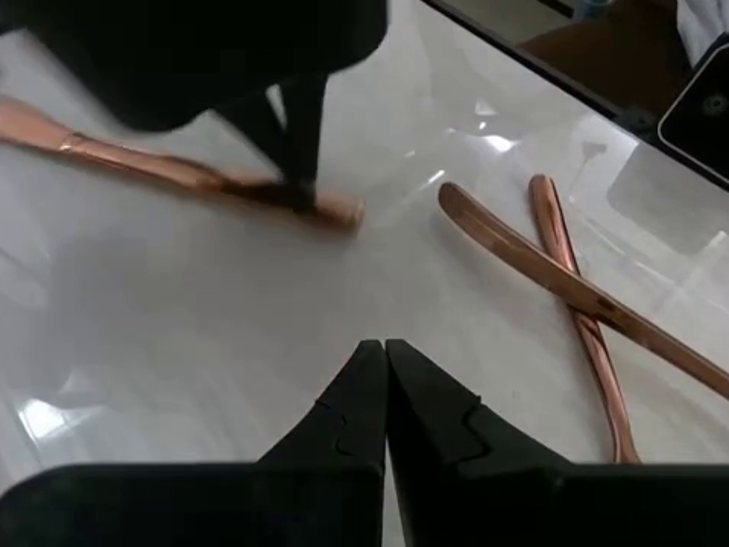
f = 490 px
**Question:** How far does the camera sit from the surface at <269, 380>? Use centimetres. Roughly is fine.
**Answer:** 14 cm

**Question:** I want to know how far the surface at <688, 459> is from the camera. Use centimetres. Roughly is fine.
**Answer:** 14 cm

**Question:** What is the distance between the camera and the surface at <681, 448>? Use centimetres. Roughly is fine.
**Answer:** 14 cm

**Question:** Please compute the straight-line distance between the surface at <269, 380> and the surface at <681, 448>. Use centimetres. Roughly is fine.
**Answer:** 12 cm

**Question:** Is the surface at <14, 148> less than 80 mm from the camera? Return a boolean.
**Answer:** False

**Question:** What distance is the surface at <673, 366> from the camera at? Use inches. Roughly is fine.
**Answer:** 6 in

